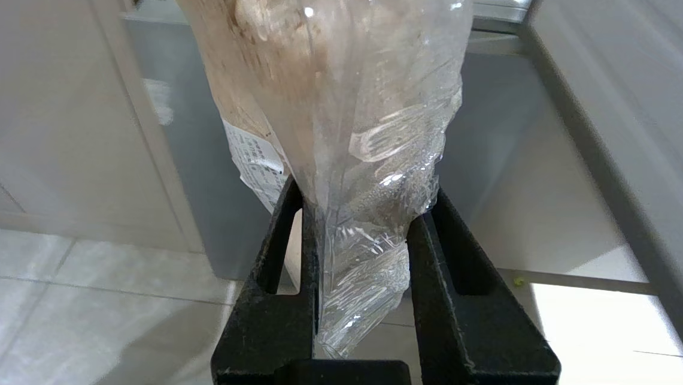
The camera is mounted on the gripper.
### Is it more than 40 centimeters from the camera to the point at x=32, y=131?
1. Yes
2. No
1

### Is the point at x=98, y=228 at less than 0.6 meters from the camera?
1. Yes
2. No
2

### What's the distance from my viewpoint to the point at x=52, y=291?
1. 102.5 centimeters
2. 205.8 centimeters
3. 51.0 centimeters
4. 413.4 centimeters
1

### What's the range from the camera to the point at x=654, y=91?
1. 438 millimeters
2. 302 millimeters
2

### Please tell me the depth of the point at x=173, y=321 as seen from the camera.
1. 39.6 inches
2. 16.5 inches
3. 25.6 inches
1

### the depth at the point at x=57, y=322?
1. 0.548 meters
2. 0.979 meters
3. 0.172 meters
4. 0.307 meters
2

